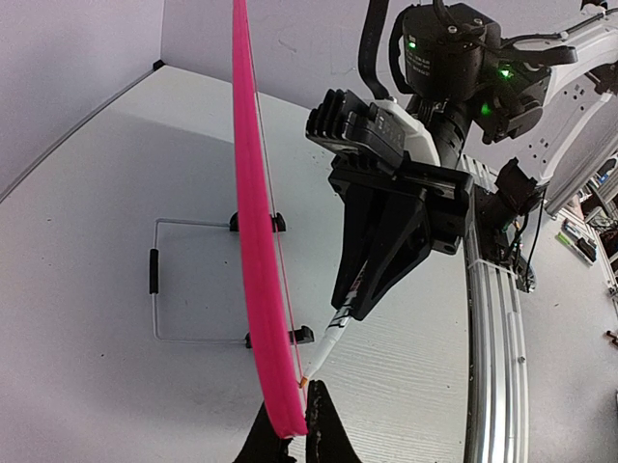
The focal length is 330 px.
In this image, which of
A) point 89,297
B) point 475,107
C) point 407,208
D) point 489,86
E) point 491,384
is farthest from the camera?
point 491,384

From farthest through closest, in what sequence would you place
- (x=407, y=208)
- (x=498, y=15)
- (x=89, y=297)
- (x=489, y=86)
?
(x=498, y=15)
(x=89, y=297)
(x=489, y=86)
(x=407, y=208)

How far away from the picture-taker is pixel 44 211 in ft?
1.18

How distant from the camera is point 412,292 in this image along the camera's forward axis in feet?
1.44

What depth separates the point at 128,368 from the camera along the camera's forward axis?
283mm

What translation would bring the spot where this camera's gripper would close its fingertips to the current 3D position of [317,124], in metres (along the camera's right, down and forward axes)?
(0.007, -0.098, 0.051)

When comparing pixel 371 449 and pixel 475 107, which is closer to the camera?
pixel 475 107

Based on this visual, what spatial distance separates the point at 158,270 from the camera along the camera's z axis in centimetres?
36.2

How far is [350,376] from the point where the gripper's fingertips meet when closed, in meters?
0.28

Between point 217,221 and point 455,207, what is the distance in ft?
1.02

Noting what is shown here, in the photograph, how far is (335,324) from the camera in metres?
0.20

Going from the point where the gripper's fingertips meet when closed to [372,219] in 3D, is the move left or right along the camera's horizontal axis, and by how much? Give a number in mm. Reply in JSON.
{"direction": "right", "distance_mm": 46}

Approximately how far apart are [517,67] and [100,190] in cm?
50.6

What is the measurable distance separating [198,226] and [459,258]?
0.41m

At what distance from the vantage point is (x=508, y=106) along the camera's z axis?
224 mm

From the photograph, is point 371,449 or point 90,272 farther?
point 90,272

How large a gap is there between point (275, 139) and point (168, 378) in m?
0.43

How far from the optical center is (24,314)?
27.2 centimetres

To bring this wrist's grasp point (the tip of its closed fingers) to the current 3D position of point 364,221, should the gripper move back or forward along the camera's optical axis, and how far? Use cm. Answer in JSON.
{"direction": "forward", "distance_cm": 11.4}

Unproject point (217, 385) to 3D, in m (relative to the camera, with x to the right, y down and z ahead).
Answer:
(-0.084, 0.162, 0.300)

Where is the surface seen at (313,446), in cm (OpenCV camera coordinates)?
(0.3, 4.8, 6.1)

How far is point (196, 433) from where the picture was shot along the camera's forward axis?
0.26 m

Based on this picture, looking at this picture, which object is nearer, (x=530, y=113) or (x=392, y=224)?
(x=392, y=224)

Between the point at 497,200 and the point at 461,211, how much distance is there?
0.42 m

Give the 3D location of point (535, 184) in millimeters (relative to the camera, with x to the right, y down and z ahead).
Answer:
(384, -67, 442)

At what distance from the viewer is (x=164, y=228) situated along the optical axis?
400 mm

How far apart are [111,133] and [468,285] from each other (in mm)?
644
